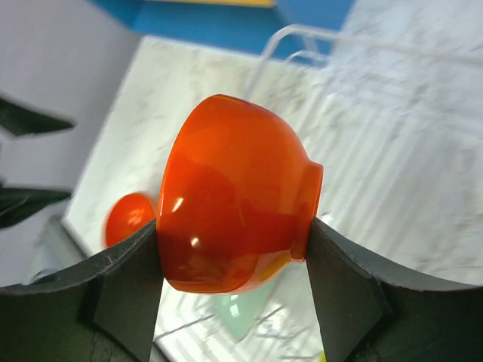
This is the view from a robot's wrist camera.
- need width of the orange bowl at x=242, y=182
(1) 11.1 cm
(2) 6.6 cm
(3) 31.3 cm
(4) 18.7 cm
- 2
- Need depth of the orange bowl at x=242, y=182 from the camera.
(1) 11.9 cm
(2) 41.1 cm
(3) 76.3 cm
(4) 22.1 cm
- 1
